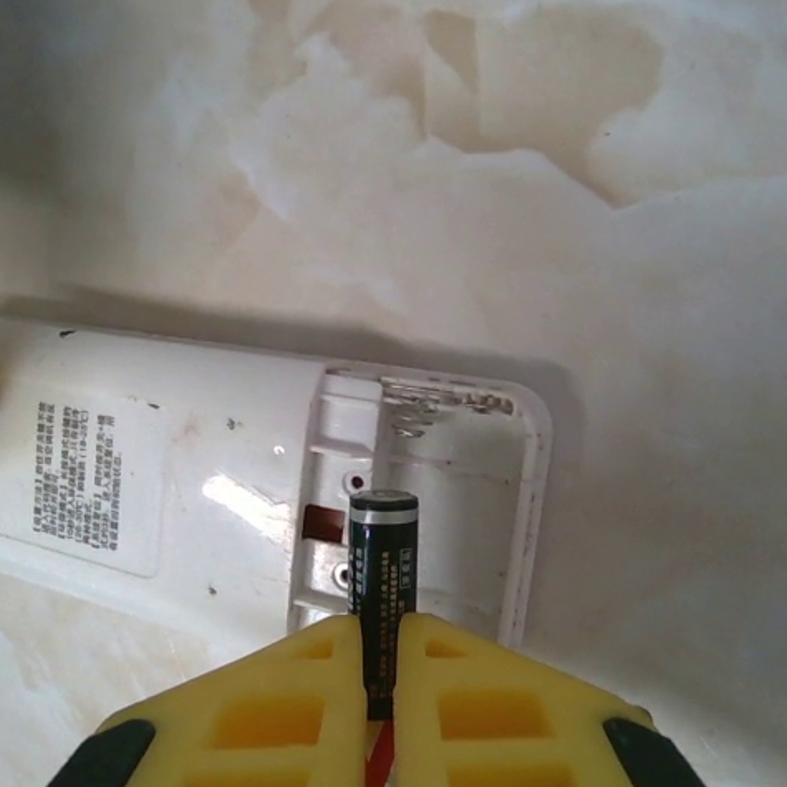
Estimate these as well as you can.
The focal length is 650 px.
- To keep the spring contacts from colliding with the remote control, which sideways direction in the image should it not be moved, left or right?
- Left.
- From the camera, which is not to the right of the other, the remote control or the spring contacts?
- The remote control.
